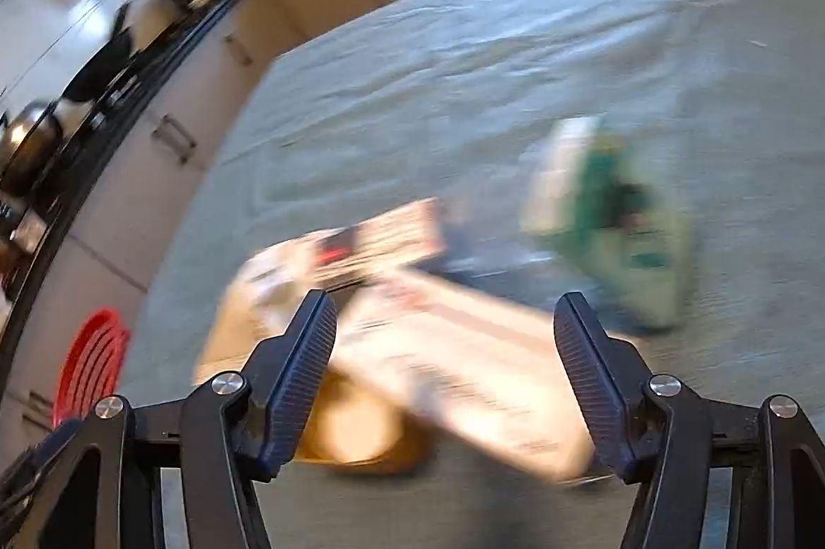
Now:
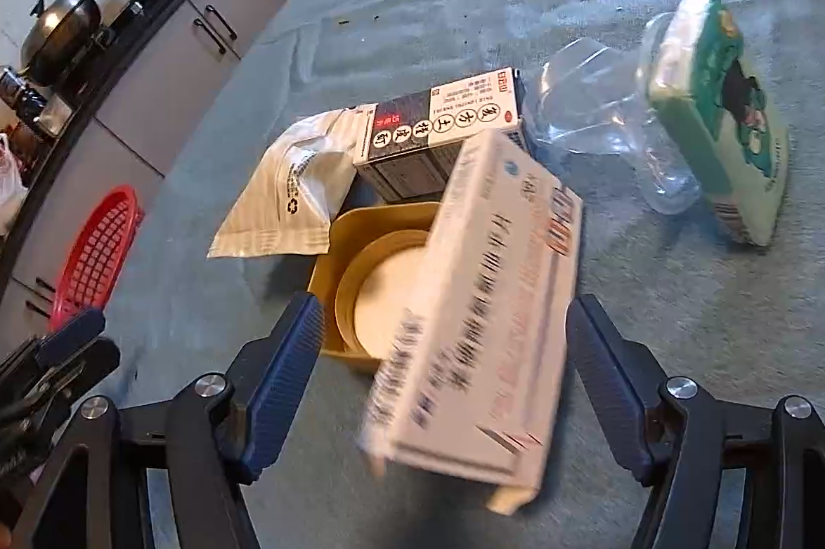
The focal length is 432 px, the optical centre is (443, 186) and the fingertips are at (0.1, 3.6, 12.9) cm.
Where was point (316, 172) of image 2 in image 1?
[276, 301]
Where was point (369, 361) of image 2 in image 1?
[342, 462]
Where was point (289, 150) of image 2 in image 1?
[250, 284]
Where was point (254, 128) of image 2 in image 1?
[218, 259]
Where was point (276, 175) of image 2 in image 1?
[241, 306]
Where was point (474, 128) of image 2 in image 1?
[403, 258]
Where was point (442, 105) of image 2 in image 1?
[374, 237]
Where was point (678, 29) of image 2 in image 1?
[558, 161]
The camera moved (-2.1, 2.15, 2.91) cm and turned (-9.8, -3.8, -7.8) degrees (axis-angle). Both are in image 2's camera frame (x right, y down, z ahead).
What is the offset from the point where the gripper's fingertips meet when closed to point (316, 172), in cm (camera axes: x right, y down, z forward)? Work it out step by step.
Match in image 1: (276, 301)
Lens distortion: too large to triangulate
Depth ≈ 17.8 cm
Right of the camera ≈ -5.4 cm
Down from the camera ≈ -0.6 cm
From the fingertips = (right, down, depth) - fingertips = (-5.4, -0.6, 17.8) - (0.1, 3.6, 12.9) = (-5.5, -4.2, 4.9) cm
Between the fingers? no
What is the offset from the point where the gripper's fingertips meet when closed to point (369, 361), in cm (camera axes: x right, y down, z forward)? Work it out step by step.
Match in image 1: (342, 462)
Lens distortion: too large to triangulate
Depth ≈ 15.6 cm
Right of the camera ≈ -2.9 cm
Down from the camera ≈ 6.8 cm
From the fingertips = (right, down, depth) - fingertips = (-2.9, 6.8, 15.6) - (0.1, 3.6, 12.9) = (-3.0, 3.2, 2.7) cm
Between the fingers? no
